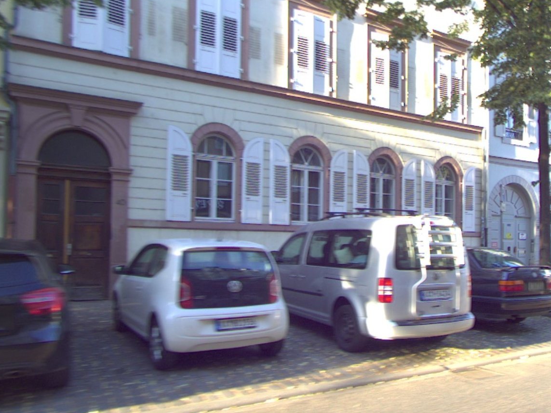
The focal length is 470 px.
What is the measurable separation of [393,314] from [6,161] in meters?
8.51

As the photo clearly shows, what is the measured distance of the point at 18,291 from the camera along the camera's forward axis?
4.47 meters

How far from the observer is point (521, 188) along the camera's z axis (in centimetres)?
1739

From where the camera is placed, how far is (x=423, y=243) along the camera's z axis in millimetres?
5901

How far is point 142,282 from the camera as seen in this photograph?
615 cm

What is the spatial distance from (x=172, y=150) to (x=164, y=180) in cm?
71

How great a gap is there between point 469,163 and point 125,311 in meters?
13.1

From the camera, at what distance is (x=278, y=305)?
19.5 ft

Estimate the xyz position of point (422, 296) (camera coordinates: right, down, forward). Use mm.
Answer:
(1905, 1120, 5941)

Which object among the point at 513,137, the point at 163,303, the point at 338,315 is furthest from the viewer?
the point at 513,137

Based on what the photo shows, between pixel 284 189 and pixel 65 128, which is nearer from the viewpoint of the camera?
pixel 65 128

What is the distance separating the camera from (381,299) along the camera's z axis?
19.1ft

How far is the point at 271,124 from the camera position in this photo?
42.3 ft

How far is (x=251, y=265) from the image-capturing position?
6.00 metres

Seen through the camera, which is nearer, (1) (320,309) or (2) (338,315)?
(2) (338,315)

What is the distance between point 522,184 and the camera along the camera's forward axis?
56.4 feet

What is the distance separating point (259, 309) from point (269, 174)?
7245 millimetres

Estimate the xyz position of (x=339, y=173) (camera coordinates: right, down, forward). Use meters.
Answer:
(1.87, -0.91, 13.66)

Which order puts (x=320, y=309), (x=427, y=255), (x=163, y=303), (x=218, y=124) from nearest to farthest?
1. (x=163, y=303)
2. (x=427, y=255)
3. (x=320, y=309)
4. (x=218, y=124)

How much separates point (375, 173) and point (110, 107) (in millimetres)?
7656

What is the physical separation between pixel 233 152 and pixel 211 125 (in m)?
0.85

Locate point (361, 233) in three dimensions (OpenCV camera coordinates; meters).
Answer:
(1.17, 0.36, 6.29)

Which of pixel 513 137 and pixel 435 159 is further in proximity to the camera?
pixel 513 137
